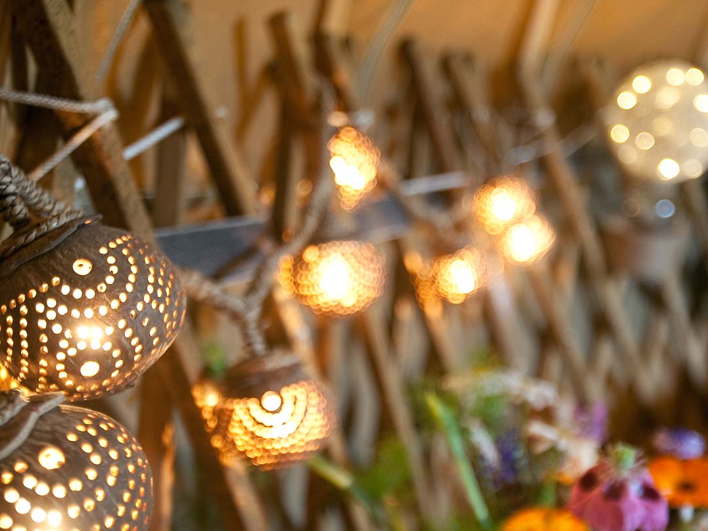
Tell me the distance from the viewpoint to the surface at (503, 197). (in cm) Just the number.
106.4
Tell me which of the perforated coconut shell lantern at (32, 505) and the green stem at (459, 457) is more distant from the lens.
green stem
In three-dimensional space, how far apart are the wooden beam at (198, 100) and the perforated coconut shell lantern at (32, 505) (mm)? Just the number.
466
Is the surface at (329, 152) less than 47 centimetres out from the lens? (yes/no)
No.
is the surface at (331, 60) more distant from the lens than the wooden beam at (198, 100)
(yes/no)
Yes.
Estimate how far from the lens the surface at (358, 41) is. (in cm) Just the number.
119.6
